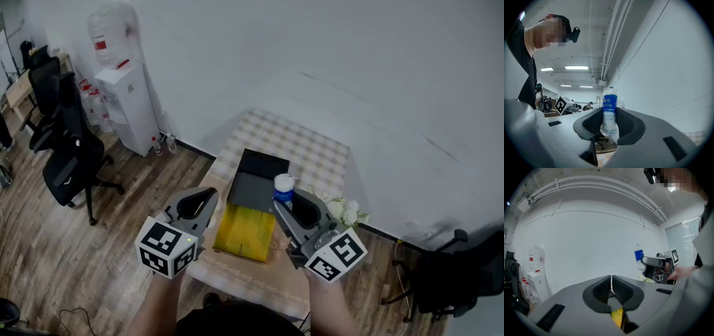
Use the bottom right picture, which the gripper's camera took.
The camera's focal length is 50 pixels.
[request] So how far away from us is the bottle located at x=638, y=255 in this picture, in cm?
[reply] I'd estimate 16.1 centimeters.
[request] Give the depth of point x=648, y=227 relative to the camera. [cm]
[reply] The depth is 132.2 centimeters.
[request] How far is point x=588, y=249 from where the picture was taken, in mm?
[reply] The depth is 778 millimeters.
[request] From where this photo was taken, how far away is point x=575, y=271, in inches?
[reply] Its depth is about 26.7 inches.
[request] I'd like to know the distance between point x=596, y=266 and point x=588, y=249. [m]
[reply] approx 0.313 meters
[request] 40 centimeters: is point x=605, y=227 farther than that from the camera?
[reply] yes
